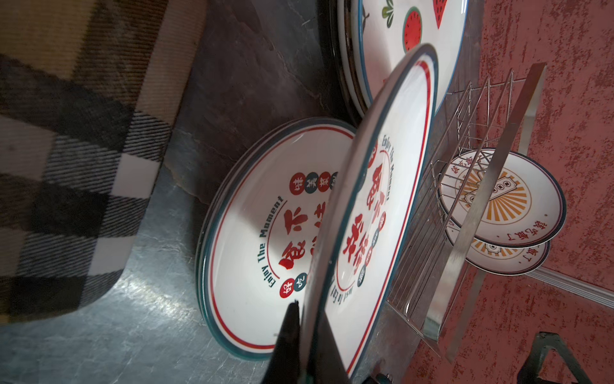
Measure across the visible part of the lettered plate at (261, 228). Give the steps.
Actual size ~ 15.1 cm
Opposite edges: (226, 348), (297, 121)
Apparent size = sqrt((297 - 226)**2 + (348 - 121)**2) = 238 px
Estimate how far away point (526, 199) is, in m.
0.371
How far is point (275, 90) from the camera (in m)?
0.164
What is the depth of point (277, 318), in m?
0.190
